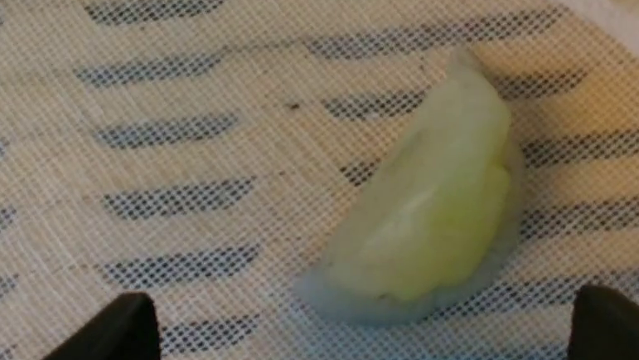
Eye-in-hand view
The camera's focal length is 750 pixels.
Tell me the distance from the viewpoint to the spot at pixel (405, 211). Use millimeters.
Around 135 mm.
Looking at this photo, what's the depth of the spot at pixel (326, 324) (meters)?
Around 0.156 m.
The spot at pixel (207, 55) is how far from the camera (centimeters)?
Around 16.8 cm.
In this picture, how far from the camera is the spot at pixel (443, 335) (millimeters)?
Around 154 mm.
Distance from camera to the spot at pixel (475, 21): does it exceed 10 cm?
Yep.
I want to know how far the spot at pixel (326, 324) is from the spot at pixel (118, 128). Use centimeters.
Around 6.2 cm.
